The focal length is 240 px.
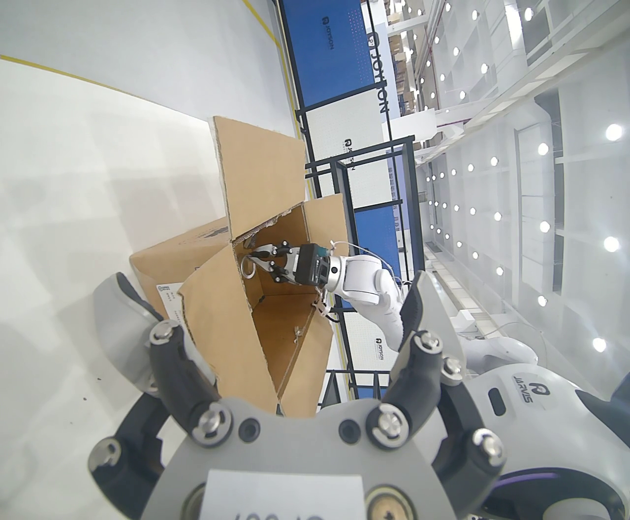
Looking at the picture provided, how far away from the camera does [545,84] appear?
9.650 ft

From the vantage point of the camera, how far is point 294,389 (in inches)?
13.93

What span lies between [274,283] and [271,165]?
352 millimetres

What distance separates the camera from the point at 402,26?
394.6 cm

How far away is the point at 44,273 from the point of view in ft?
0.726

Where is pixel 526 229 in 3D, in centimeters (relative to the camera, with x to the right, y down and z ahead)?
(404.2, -62.0, 400.8)

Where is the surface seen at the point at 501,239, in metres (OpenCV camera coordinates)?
(4.071, -0.512, 4.604)

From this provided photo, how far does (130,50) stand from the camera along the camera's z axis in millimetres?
968

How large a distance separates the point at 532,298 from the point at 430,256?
239.3 centimetres

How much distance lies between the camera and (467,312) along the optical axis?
5086 millimetres

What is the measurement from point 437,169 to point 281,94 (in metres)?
4.869

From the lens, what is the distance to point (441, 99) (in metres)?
4.791

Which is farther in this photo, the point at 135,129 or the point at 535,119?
the point at 535,119

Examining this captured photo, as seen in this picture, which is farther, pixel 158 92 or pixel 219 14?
pixel 219 14

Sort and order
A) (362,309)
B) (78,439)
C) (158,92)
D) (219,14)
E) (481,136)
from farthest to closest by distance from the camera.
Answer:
(481,136)
(219,14)
(158,92)
(362,309)
(78,439)

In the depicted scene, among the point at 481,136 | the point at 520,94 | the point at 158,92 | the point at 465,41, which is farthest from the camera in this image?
the point at 481,136

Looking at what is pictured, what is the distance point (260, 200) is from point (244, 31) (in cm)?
258.2

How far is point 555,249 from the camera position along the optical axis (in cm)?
350.1

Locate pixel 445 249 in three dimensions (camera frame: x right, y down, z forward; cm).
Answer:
(378.1, -37.7, 609.4)

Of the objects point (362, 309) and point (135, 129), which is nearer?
point (135, 129)

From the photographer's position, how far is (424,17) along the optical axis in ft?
12.733

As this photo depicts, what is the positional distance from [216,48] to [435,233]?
6.224m

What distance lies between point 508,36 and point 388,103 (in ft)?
7.612
